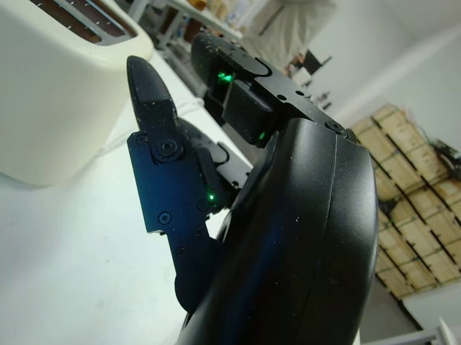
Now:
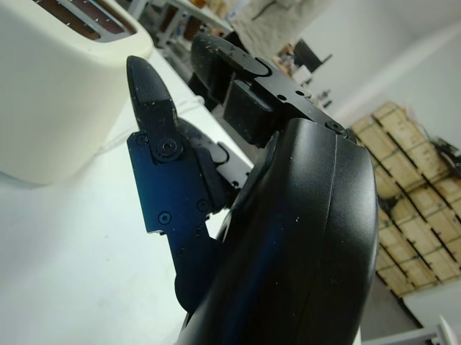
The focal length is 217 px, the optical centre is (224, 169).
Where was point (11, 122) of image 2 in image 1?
[11, 124]
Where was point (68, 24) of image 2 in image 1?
[69, 27]
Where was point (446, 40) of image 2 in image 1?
[445, 43]
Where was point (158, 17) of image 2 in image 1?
[158, 19]
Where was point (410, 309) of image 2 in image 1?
[410, 311]
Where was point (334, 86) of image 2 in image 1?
[334, 88]
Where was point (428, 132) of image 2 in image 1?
[428, 134]
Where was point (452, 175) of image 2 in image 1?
[451, 177]
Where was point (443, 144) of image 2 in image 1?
[442, 146]
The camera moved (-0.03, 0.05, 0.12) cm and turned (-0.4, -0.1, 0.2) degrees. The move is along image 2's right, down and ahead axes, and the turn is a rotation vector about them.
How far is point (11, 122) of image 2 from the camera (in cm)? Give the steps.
In image 1: (11, 124)
Lens distortion: too large to triangulate
Estimated depth ≈ 16.4 cm
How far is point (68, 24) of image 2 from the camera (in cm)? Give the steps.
In image 1: (69, 27)
Lens distortion: small
With the camera's turn undone = (69, 27) rotated by (0.4, 0.1, -0.2) degrees = (68, 26)
Parallax in y = 26 - 24 = 2 px, too small to triangulate
Estimated depth ≈ 14.1 cm
